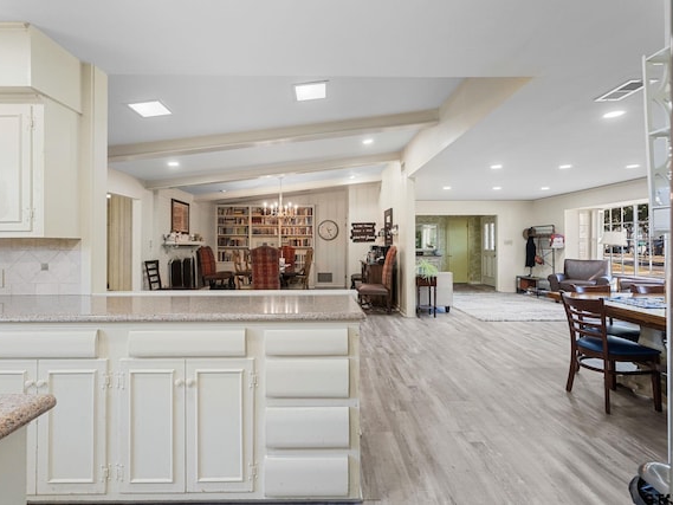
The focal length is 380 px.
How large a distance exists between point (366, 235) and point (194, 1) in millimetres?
7650

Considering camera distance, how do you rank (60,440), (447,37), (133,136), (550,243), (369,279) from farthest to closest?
(550,243), (369,279), (133,136), (447,37), (60,440)

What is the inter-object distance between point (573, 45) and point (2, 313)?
336 cm

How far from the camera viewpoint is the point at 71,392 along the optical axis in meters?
1.72

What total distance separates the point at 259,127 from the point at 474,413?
3776 mm

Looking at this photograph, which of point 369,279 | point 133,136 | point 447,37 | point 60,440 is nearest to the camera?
point 60,440

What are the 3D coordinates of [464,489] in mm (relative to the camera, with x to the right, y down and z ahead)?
(644, 1196, 1959)

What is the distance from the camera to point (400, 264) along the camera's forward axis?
7078mm

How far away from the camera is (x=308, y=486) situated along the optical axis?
5.82 feet

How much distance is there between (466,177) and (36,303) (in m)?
6.48

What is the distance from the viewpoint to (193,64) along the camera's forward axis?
2.44 m

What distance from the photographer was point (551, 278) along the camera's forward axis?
25.9ft

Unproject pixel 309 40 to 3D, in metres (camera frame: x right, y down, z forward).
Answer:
(-0.16, -1.22, 2.20)

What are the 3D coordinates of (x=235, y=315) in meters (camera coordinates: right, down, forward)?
(-0.47, 0.29, 1.77)

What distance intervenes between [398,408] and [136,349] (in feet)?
6.38

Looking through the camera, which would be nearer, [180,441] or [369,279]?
[180,441]

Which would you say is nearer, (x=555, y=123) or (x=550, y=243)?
(x=555, y=123)

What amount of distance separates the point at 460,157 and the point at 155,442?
4.83m

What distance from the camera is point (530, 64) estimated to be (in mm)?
2541

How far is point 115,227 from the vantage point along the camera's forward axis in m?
7.04

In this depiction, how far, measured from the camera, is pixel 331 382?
1.78 m

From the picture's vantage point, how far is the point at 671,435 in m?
1.02

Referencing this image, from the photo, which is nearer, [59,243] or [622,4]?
[622,4]
